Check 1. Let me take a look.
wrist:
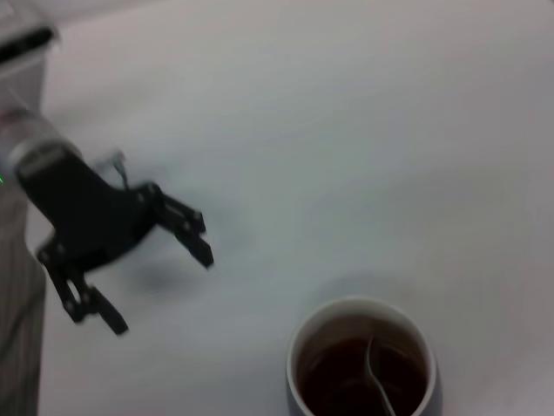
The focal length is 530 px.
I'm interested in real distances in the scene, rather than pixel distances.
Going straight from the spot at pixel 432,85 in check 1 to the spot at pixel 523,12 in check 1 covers 16.0 cm.
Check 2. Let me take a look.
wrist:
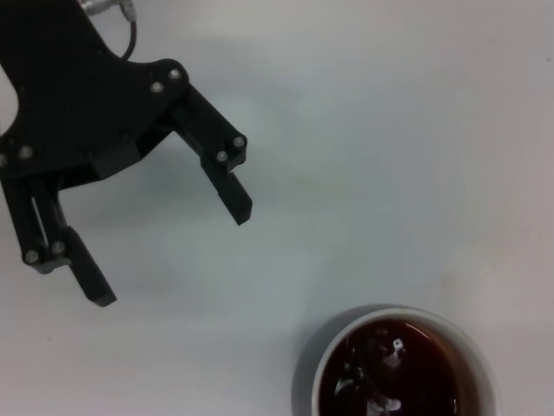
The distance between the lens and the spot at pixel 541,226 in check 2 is 32.8 cm.
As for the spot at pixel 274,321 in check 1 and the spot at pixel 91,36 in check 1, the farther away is the spot at pixel 91,36 in check 1.
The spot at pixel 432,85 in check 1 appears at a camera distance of 54.0 cm.
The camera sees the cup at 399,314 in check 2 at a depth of 28.9 cm.
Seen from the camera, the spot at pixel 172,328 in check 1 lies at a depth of 41.2 cm.
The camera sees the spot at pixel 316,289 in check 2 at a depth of 31.7 cm.
